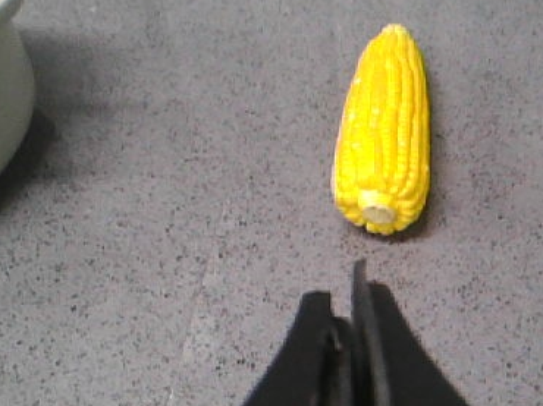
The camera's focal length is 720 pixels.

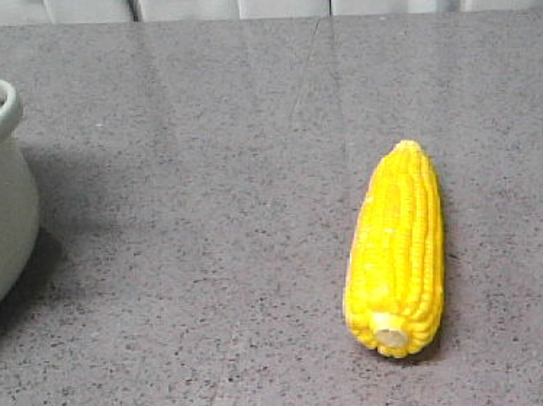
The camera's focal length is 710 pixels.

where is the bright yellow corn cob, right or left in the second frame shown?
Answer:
Right
